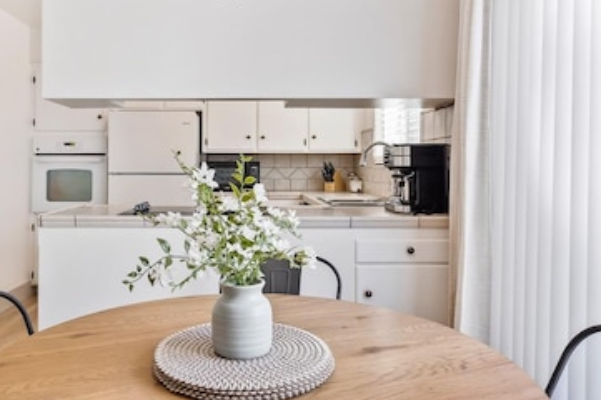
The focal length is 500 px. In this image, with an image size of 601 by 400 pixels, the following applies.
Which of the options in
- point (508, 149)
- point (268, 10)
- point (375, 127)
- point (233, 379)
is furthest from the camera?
point (375, 127)

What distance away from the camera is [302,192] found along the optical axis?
4.80 metres

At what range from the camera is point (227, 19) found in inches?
98.9

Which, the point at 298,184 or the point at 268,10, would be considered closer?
the point at 268,10

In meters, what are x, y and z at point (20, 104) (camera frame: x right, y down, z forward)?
(-2.38, -0.81, 3.99)

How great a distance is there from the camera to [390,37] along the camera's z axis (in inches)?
103

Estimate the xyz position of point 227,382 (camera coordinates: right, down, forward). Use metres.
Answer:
(-0.14, 0.34, 0.96)

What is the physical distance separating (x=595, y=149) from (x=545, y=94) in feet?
1.14

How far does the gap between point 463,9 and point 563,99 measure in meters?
0.80

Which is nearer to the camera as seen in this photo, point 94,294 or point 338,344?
point 338,344

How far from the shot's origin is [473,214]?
222cm

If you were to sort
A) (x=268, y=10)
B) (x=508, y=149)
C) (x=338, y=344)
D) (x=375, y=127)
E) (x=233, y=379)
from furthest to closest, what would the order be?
(x=375, y=127), (x=268, y=10), (x=508, y=149), (x=338, y=344), (x=233, y=379)

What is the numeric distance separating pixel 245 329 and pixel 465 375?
463 millimetres

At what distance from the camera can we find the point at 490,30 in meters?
2.13

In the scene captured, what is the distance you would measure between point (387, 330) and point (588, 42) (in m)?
1.07

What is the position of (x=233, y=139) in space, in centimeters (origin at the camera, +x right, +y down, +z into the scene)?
(-61, -55, 440)

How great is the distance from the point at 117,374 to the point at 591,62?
1569 millimetres

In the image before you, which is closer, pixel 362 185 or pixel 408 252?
pixel 408 252

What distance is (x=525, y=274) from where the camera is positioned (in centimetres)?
199

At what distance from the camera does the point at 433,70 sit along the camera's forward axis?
264cm

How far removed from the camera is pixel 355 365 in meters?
1.12

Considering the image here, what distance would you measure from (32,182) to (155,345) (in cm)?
364

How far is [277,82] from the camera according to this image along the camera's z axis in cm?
257
